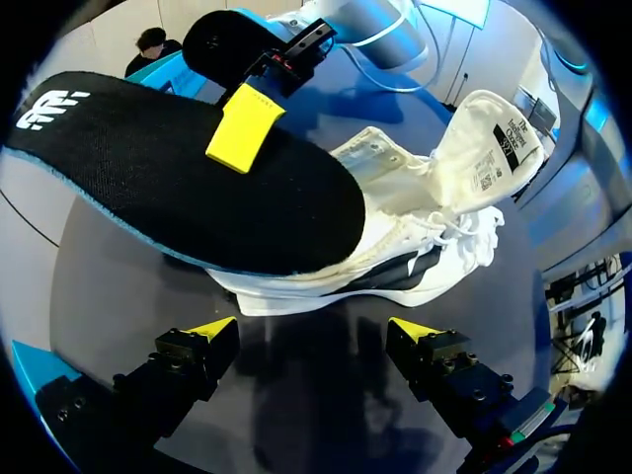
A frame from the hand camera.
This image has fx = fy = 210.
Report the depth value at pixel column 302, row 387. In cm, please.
15.0 cm
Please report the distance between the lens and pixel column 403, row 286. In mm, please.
143 mm
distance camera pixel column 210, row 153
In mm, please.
72 mm
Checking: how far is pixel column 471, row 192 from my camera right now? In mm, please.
105 mm
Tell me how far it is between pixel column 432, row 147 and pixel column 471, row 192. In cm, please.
24.5 cm
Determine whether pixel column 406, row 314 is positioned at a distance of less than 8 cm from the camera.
no
